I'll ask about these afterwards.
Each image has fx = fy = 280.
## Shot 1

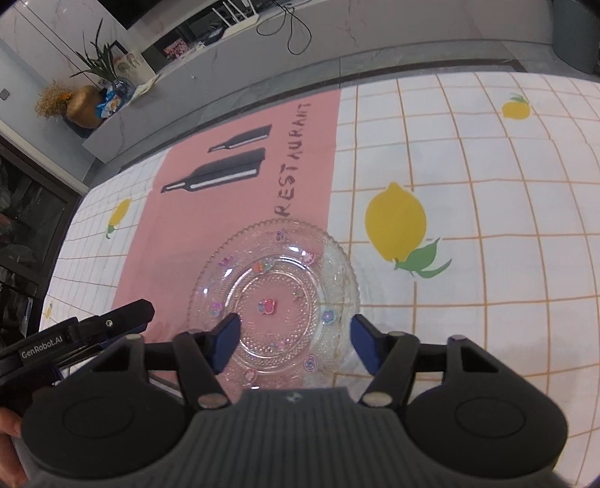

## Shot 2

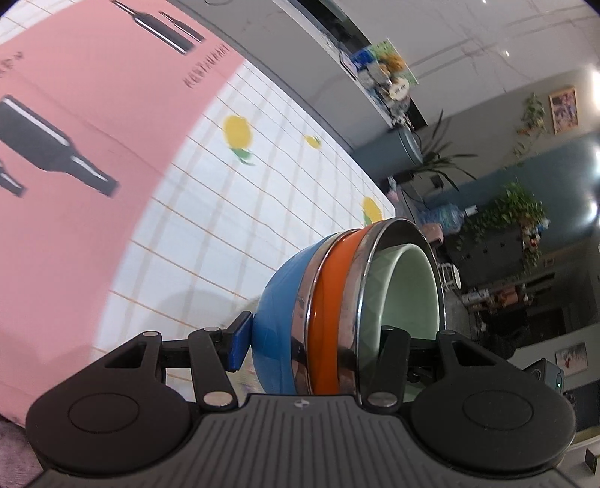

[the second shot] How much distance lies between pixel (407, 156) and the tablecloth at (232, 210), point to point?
I get 1.411m.
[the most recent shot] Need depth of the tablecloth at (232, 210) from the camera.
Approximately 0.293m.
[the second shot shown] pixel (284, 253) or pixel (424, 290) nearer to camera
Pixel (424, 290) is nearer.
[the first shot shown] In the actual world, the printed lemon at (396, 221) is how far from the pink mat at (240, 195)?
Around 0.162m.
